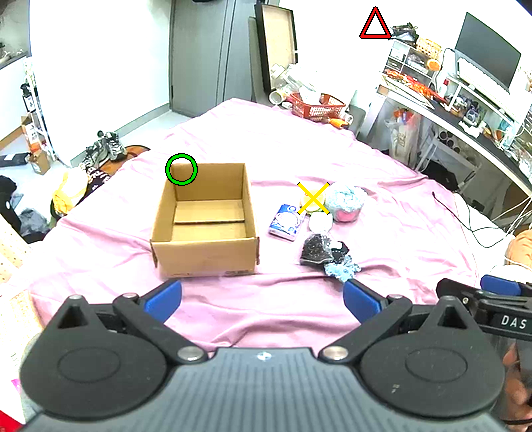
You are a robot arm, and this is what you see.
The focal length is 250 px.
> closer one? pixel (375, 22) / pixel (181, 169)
pixel (181, 169)
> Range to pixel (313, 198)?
approx. 50.5 centimeters
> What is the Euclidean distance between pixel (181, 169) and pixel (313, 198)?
approx. 27.0 centimeters
